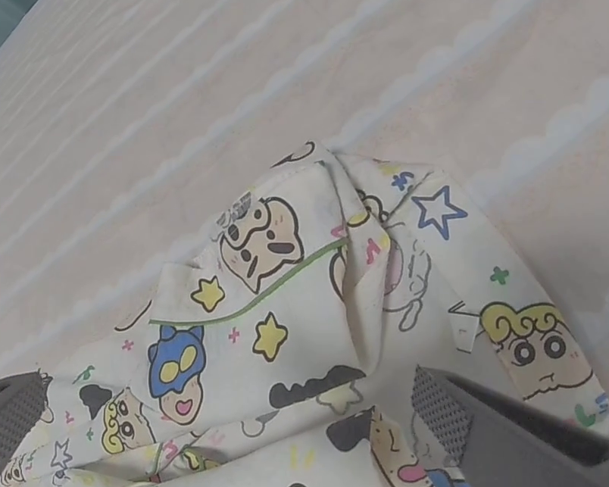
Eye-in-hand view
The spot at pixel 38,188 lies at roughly 40.1 cm from the camera.
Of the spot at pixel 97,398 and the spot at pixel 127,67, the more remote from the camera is the spot at pixel 127,67.
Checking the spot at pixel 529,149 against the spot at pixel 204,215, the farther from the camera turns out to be the spot at pixel 204,215.
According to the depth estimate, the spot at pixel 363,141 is 22.4 cm from the camera.
